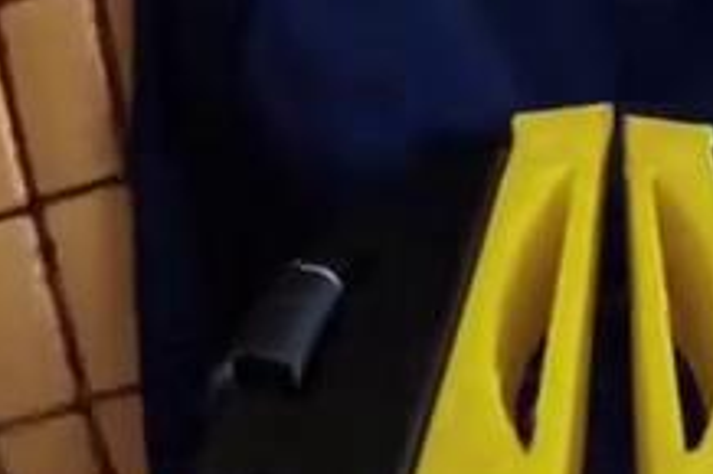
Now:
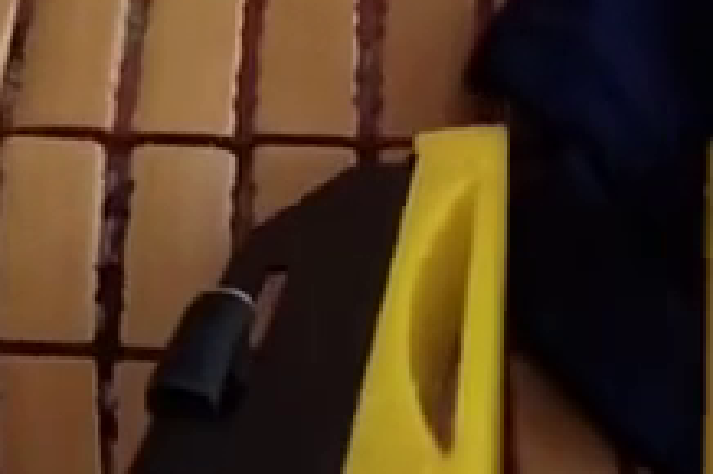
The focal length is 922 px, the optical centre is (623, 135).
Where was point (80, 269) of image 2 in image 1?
out of view
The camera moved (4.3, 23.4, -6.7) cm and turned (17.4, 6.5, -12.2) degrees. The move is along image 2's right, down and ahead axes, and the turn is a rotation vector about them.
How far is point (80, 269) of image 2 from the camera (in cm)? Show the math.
Same point in image 1: out of view, so can't triangulate
Depth ≈ 19.4 cm
